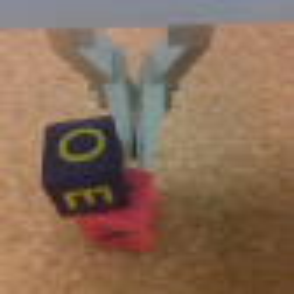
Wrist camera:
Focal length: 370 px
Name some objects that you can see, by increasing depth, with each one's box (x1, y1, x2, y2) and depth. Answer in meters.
1. dark purple letter block: [42, 116, 130, 217], 0.158 m
2. red letter block: [77, 168, 158, 252], 0.184 m

